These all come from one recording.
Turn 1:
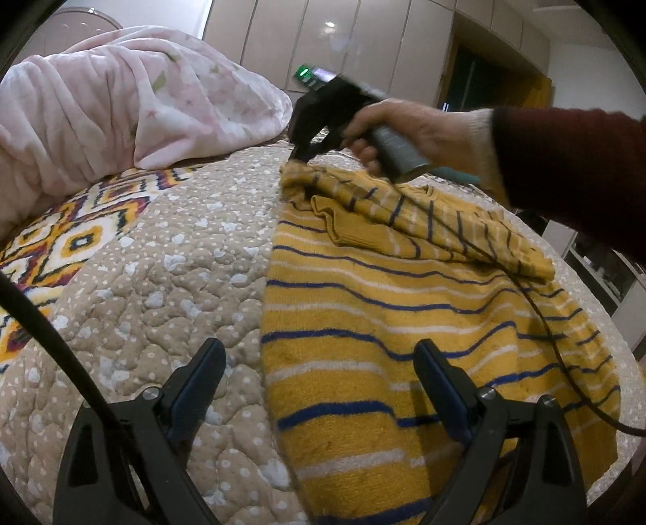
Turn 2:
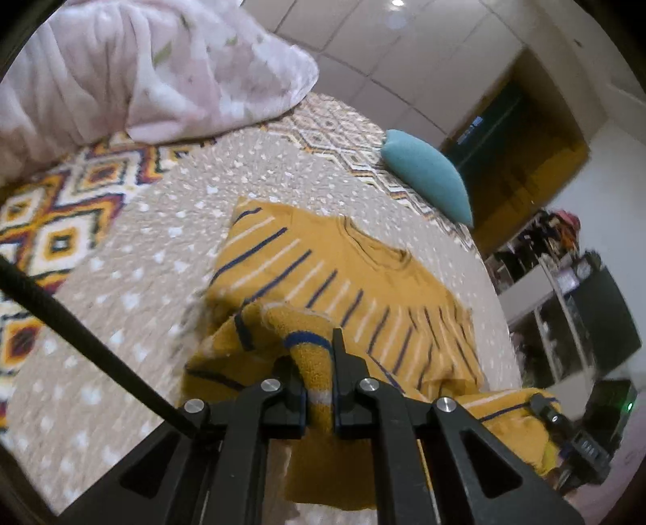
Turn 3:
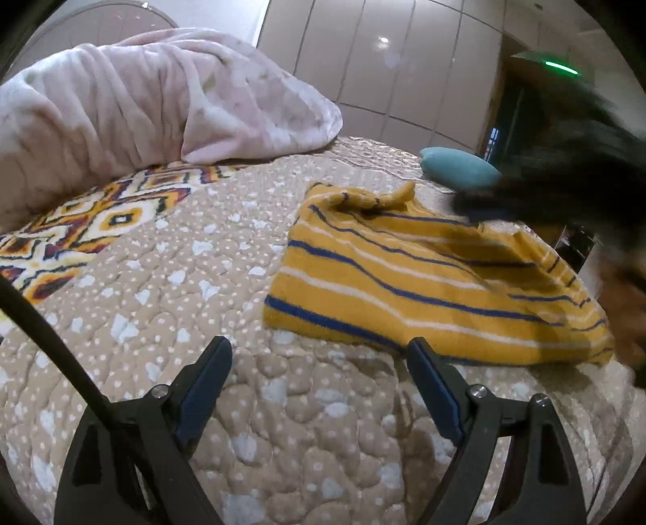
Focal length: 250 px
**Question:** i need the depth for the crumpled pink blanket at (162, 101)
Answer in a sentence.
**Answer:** The crumpled pink blanket at (162, 101) appears at a camera distance of 27.9 cm.

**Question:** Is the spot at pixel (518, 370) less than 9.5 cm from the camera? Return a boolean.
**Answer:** False

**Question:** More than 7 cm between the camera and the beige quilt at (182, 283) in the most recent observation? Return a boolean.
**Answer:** True

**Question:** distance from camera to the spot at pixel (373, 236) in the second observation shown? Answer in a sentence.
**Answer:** Seen from the camera, the spot at pixel (373, 236) in the second observation shown lies at a depth of 44.9 cm.

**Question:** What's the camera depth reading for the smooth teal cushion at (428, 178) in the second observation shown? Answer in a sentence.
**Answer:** The camera sees the smooth teal cushion at (428, 178) in the second observation shown at a depth of 72.9 cm.

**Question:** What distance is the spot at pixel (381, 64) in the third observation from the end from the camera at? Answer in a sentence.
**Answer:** The distance between the lens and the spot at pixel (381, 64) in the third observation from the end is 155.2 cm.

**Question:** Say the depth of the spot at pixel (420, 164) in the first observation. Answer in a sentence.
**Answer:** From the lens, the spot at pixel (420, 164) in the first observation is about 19.4 cm away.

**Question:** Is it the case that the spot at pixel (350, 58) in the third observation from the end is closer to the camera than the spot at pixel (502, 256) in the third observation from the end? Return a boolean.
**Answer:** False

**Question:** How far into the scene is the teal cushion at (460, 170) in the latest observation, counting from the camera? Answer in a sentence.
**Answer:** The teal cushion at (460, 170) in the latest observation appears at a camera distance of 68.7 cm.

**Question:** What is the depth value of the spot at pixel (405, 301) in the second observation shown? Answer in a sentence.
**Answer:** The depth of the spot at pixel (405, 301) in the second observation shown is 35.0 cm.

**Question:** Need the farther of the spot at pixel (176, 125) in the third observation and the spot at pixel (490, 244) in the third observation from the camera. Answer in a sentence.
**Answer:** For the spot at pixel (176, 125) in the third observation versus the spot at pixel (490, 244) in the third observation, the deeper object is the spot at pixel (176, 125) in the third observation.

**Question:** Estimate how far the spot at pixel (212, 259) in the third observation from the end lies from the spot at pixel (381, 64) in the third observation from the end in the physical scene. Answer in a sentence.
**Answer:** In the real scene, the spot at pixel (381, 64) in the third observation from the end and the spot at pixel (212, 259) in the third observation from the end are separated by 234.3 cm, point to point.

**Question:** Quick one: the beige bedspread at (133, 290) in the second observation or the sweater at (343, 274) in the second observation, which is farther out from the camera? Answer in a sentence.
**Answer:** Ranking the sweater at (343, 274) in the second observation and the beige bedspread at (133, 290) in the second observation by depth, the farther comes out as the sweater.

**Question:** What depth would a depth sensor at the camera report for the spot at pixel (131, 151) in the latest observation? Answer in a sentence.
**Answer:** Measured from the camera, the spot at pixel (131, 151) in the latest observation is 28.8 cm away.

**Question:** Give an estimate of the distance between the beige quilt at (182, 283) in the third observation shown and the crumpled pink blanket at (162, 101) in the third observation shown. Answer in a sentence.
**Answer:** The Euclidean distance from the beige quilt at (182, 283) in the third observation shown to the crumpled pink blanket at (162, 101) in the third observation shown measures 36.6 cm.

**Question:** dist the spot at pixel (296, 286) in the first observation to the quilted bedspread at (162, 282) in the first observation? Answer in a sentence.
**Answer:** Taking depth into account, the spot at pixel (296, 286) in the first observation and the quilted bedspread at (162, 282) in the first observation are 8.9 cm apart.

